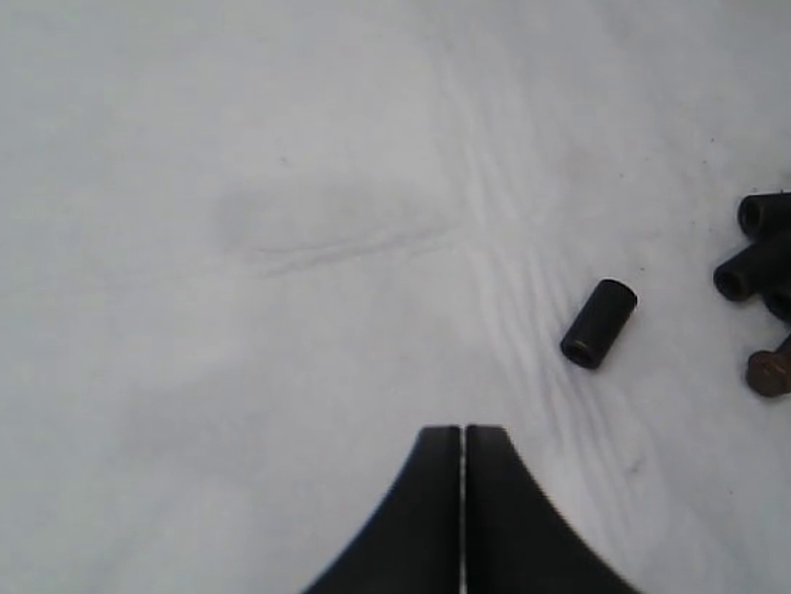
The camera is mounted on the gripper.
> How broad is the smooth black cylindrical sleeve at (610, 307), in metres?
0.017
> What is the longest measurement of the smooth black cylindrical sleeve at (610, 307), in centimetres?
3.7
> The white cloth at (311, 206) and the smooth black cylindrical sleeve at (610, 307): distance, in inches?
5.0
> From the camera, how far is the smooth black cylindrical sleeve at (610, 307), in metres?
0.284
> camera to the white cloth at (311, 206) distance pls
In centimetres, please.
29.4
